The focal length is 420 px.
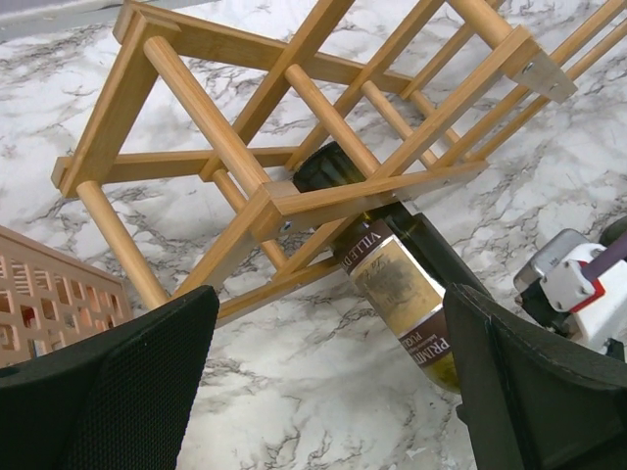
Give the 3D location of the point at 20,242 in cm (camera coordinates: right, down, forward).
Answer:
(-17.4, 0.5, 26.7)

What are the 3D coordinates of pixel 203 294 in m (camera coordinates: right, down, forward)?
(-0.035, 0.019, 0.138)

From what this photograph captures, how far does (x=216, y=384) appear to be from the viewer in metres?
0.38

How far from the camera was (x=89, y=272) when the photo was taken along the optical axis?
1.143 feet

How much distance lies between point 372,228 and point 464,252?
184 mm

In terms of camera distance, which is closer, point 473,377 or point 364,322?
point 473,377

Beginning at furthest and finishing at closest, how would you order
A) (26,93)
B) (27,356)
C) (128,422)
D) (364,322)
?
1. (26,93)
2. (364,322)
3. (27,356)
4. (128,422)

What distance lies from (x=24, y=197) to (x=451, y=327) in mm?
445

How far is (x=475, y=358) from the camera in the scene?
11.3cm

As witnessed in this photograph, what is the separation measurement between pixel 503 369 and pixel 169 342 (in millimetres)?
83

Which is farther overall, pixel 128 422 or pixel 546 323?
pixel 546 323

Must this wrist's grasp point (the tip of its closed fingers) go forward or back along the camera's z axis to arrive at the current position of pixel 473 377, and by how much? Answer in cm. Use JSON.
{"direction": "back", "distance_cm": 3.5}

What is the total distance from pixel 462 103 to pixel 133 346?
0.590ft

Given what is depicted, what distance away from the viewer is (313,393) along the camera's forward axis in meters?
0.38

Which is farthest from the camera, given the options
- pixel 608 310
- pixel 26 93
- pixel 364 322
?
pixel 26 93

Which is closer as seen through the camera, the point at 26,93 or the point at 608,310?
the point at 608,310

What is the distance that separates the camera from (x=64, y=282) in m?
0.31

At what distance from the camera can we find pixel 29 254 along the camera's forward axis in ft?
0.91

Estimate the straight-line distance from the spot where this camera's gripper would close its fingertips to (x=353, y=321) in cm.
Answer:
25.8

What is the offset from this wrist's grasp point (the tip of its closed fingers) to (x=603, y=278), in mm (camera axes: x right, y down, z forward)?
(130, 0, 37)

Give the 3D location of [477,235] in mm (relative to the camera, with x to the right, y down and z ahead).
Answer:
(169, 1, 422)

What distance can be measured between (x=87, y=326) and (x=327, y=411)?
20.5 cm

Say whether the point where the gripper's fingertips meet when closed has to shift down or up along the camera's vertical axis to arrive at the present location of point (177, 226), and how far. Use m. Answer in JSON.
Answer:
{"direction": "up", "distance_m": 0.029}

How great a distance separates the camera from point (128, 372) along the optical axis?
92 millimetres

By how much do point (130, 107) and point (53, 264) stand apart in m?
0.14

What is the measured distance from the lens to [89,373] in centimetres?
8.0

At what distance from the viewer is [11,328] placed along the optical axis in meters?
0.23
